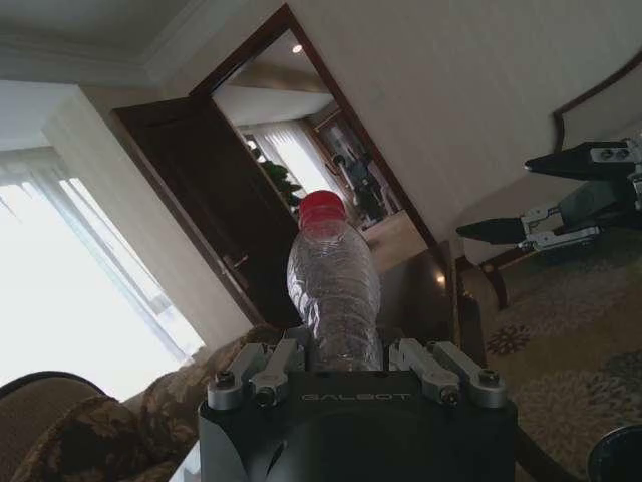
So is the surface at [51, 424] further from the camera than 0.7 m, would you say? Return a boolean. Answer: true
Depth to the surface at [35, 390], please. (in meters) Answer: approximately 1.54 m
Please tell me the depth of the surface at [618, 83] as seen from the camera. (in meters) Answer: approximately 2.15 m
Compute the depth difference, the surface at [61, 179] minus the surface at [184, 260]. (in meters) Answer: approximately 0.49 m
Calculate the distance from the surface at [51, 424] to the surface at [470, 280]. (in meters) Answer: approximately 2.28 m
